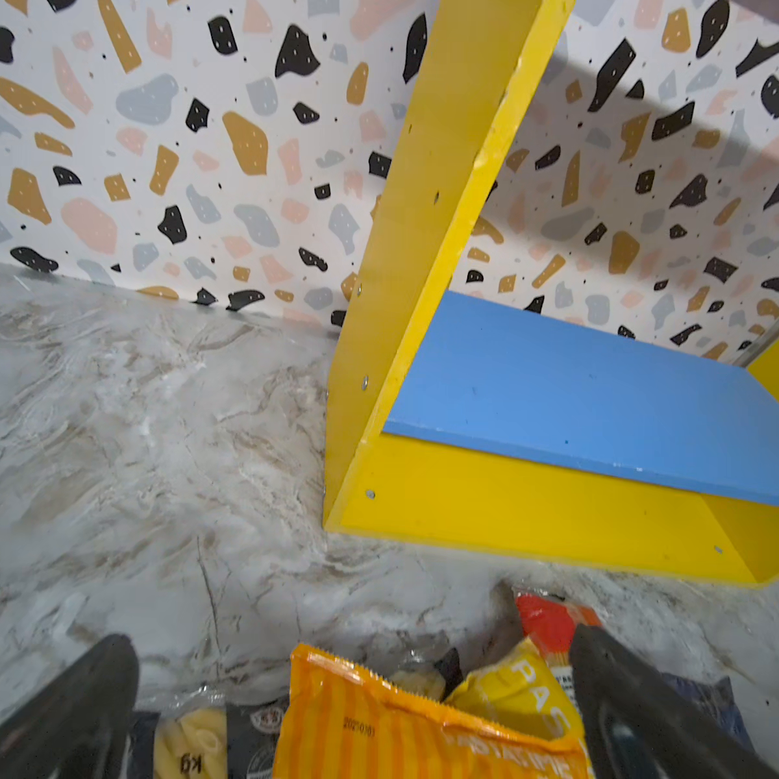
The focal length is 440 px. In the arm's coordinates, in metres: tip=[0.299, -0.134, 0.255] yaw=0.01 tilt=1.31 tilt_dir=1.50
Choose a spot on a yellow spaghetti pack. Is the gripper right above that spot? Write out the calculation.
Yellow spaghetti pack: at (361, 728)
Spot straight below the gripper: below the picture
Offset right in the picture ≈ 0.046 m
Offset up in the picture ≈ 0.026 m
Picture right, in the arm's axes = (cos(yaw), sin(yaw)) = (cos(0.01), sin(0.01)) = (1.000, 0.010)
Picture up, in the arm's axes = (-sin(yaw), cos(yaw)) = (-0.010, 1.000)
Move = offset right × picture right + offset up × picture up = 0.046 × (1.000, 0.010) + 0.026 × (-0.010, 1.000) = (0.046, 0.026) m
New position = tip + move = (0.299, -0.134) + (0.046, 0.026) = (0.345, -0.108) m
Length of the move = √(0.046² + 0.026²) = 0.053 m
Lined up (within 0.02 m)? 0.053 ≥ 0.02, so no
